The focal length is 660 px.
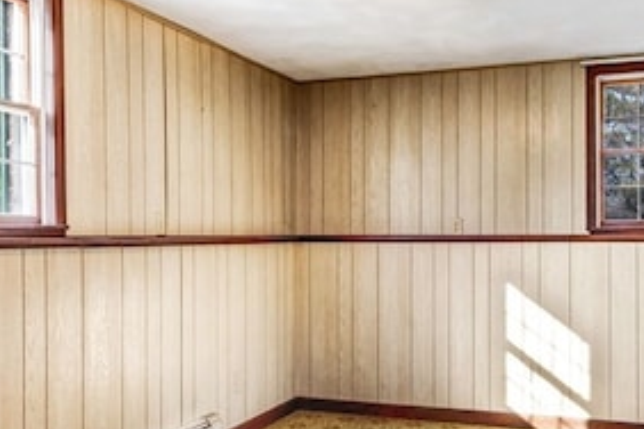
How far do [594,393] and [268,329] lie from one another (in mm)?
2309

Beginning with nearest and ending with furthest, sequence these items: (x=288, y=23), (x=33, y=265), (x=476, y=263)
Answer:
(x=33, y=265) → (x=288, y=23) → (x=476, y=263)

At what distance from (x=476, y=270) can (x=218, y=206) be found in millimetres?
1806

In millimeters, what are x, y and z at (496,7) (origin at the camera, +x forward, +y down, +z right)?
(3465, -1092, 942)

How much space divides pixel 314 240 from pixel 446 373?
4.67ft

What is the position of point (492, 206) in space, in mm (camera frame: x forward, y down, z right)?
(4575, -52, 1224)

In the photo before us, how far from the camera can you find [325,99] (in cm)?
519

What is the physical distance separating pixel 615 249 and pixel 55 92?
335 cm

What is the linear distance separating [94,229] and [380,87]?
2416mm

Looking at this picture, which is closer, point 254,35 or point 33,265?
point 33,265

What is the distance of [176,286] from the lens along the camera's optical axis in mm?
3944

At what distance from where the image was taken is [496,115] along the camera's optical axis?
458 centimetres

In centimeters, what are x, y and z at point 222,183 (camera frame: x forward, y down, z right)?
(441, -19, -61)

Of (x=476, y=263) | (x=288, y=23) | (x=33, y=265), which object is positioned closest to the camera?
(x=33, y=265)

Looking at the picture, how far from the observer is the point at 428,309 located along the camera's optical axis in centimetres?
470

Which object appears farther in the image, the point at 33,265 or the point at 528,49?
the point at 528,49

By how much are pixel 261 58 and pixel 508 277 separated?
2259 mm

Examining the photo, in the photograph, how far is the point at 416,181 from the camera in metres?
4.83

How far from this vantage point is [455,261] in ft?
15.2

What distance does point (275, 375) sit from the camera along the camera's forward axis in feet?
15.9

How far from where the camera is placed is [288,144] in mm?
5168

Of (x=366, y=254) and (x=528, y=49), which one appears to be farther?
(x=366, y=254)

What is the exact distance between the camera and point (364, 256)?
4.95 m
